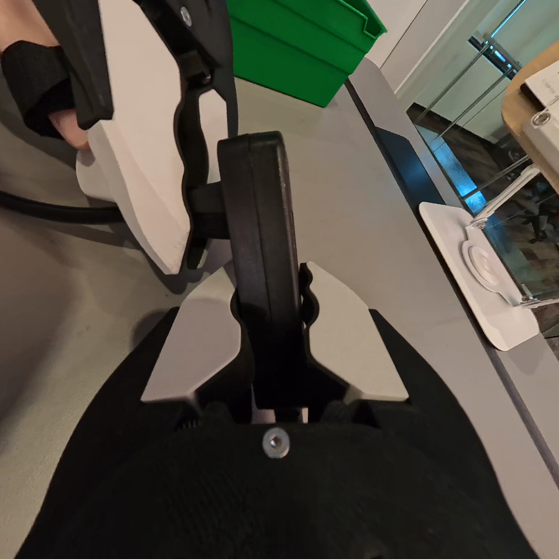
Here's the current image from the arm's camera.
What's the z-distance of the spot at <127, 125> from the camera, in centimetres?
Roughly 7.7 cm.
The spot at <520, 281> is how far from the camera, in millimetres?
Roughly 2276 mm.
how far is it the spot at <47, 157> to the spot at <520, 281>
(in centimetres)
Roughly 327.3 cm.
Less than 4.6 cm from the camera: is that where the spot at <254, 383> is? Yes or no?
No.
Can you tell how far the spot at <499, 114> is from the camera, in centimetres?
Roughly 371.4 cm.
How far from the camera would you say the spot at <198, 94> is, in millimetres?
Roughly 110 mm.
